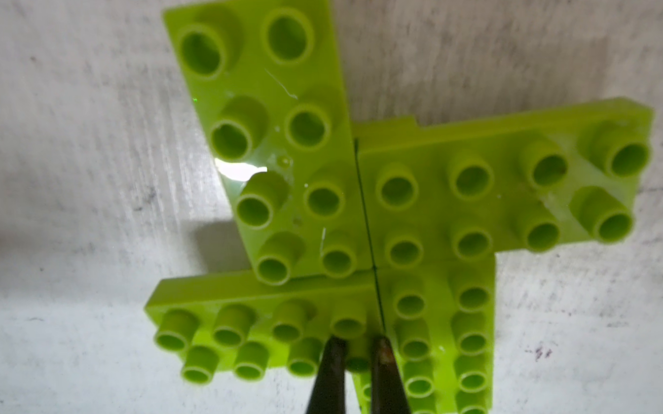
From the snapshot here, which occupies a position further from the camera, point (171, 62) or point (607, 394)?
point (607, 394)

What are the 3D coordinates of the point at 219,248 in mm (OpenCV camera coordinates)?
(-36, 12, 115)

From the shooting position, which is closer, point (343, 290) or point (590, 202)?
point (590, 202)

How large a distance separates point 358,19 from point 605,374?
6.48 inches

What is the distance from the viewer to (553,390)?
0.467 ft

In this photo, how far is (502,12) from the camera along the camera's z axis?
7.6 cm

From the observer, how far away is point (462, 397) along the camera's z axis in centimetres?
11.8

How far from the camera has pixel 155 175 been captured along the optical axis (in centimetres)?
10.3

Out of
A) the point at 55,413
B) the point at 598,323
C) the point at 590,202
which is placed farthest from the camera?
the point at 55,413

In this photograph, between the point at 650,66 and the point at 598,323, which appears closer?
the point at 650,66

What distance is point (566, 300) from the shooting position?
0.119 metres

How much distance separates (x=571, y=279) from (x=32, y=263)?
0.607 feet

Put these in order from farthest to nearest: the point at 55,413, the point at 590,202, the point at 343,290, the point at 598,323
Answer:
the point at 55,413, the point at 598,323, the point at 343,290, the point at 590,202

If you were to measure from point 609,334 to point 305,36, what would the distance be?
15.2 centimetres

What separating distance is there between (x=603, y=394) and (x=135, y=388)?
0.199 meters

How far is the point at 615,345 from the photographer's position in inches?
5.06

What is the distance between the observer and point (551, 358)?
0.133 meters

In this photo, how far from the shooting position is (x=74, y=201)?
109 mm

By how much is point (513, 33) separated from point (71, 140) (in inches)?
4.89

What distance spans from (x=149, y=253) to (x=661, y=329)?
19.2 centimetres

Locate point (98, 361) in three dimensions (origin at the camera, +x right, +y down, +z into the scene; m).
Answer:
(-0.090, 0.055, 0.144)

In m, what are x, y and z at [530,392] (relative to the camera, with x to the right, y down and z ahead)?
(0.086, 0.074, 0.143)

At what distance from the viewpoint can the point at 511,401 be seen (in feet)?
0.483
